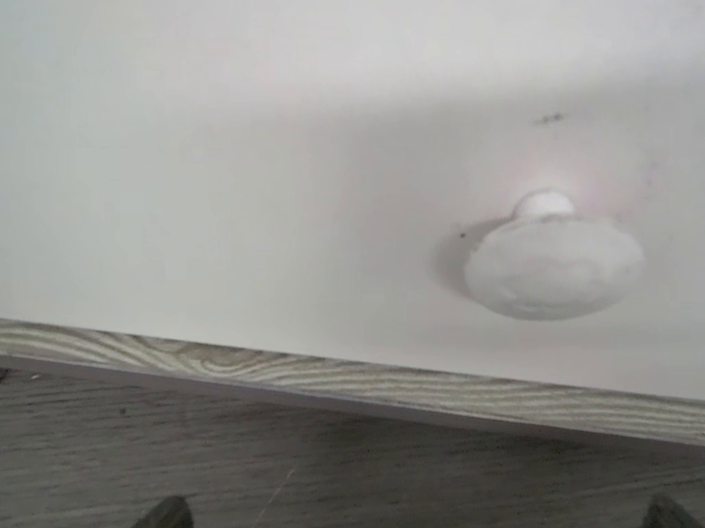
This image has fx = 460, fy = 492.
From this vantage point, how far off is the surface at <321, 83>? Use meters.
That's 0.067 meters.

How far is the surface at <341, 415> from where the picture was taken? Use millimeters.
Depth: 151 millimeters.

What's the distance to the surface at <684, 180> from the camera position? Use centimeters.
The surface at <684, 180> sits about 6.3 centimeters away.

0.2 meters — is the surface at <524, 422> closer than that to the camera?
Yep

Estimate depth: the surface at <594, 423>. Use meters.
Roughly 0.122 meters.

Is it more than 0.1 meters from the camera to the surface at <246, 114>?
Nope

